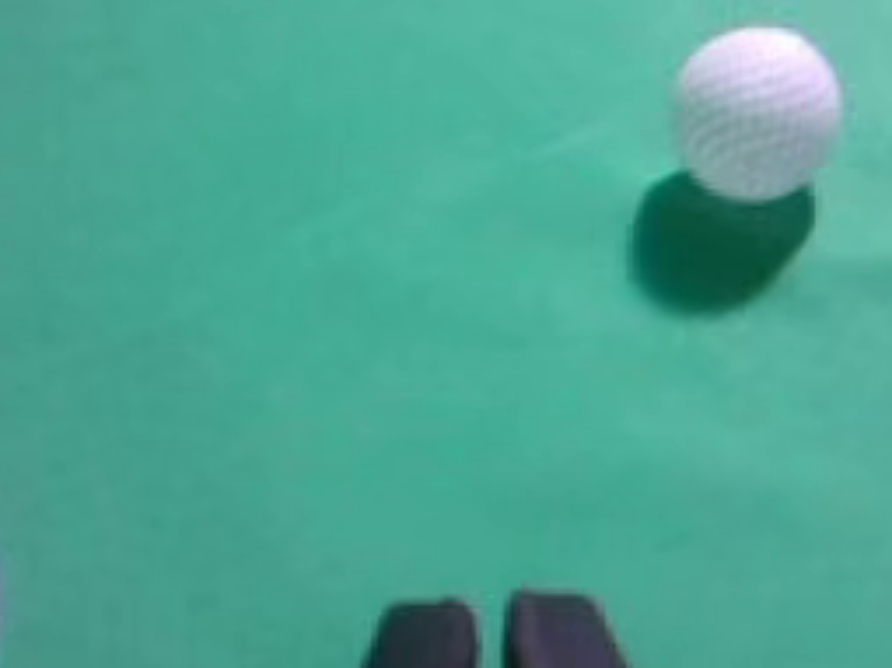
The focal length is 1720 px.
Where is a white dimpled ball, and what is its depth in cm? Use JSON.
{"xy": [757, 92], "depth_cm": 38.1}
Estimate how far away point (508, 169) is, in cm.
43.0
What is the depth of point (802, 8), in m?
0.455
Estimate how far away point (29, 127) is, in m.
0.468
